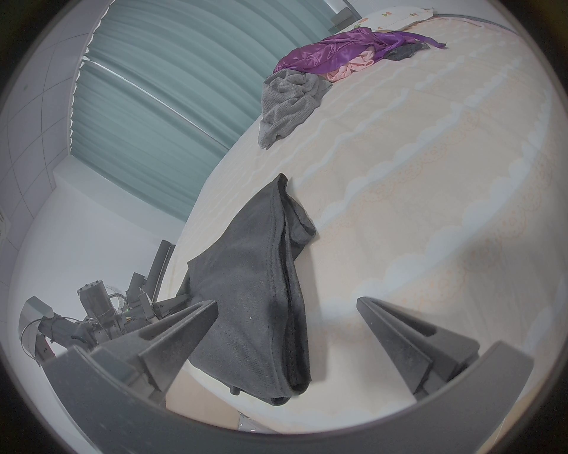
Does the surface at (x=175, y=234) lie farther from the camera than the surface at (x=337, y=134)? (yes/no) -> Yes.
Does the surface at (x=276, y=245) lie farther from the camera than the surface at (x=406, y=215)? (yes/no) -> Yes.
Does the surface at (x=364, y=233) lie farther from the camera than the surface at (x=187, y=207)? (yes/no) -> No.
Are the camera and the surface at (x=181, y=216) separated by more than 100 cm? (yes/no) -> Yes.
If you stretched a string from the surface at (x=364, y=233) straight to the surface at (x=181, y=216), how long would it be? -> Roughly 285.0 cm in a straight line.
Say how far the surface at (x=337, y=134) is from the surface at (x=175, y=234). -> Roughly 273.5 cm.
